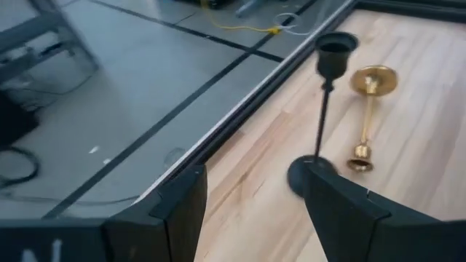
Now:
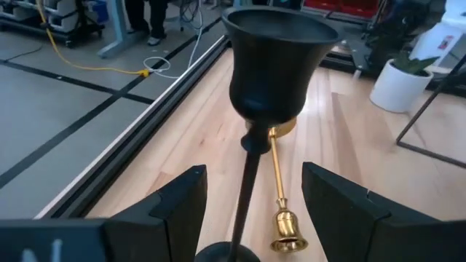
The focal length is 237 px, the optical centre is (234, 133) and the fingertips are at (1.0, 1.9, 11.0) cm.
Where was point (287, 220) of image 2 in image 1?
[362, 150]
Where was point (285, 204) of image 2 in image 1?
[366, 142]
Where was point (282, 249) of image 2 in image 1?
[355, 169]
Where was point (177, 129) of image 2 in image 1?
[297, 84]
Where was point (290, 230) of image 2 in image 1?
[363, 155]
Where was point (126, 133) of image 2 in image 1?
[257, 89]
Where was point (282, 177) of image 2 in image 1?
[370, 127]
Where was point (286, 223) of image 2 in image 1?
[361, 151]
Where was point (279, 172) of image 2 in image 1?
[370, 122]
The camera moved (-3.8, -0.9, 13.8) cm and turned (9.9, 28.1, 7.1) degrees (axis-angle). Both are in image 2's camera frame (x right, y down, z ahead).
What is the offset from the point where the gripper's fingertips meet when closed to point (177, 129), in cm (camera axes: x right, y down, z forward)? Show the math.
Match in image 1: (297, 84)
Lens distortion: small
Corrected for the turn = (297, 84) rotated by (-9.9, -28.1, -7.1) degrees = (174, 126)
Parallax in x = 174 - 177 = -3 px, too small to triangulate
Estimated depth ≈ 33.3 cm
Right of the camera = (x - centre x) × depth / focal length = (177 - 234) × 33.3 / 237 = -8.0 cm
Down from the camera = (y - centre y) × depth / focal length = (129 - 133) × 33.3 / 237 = -0.6 cm
From the fingertips = (right, down, depth) - fingertips = (-8.0, -0.6, 33.3) - (1.0, 1.9, 11.0) = (-9.0, -2.5, 22.3) cm
Between the fingers? no
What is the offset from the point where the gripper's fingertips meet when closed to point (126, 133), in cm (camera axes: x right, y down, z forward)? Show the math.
Match in image 1: (257, 89)
Lens distortion: small, but the shift is too small to rely on once the turn is undone
Estimated depth ≈ 29.1 cm
Right of the camera ≈ -13.5 cm
Down from the camera ≈ 0.0 cm
From the fingertips = (right, down, depth) - fingertips = (-13.5, 0.0, 29.1) - (1.0, 1.9, 11.0) = (-14.5, -1.9, 18.1) cm
Between the fingers? no
